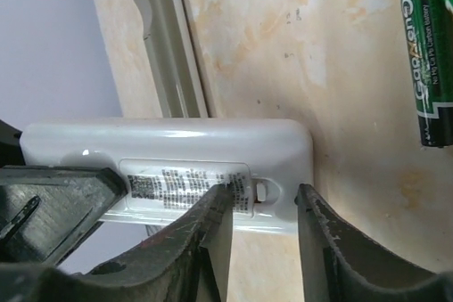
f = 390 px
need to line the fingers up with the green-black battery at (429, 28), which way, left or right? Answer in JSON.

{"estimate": "right"}

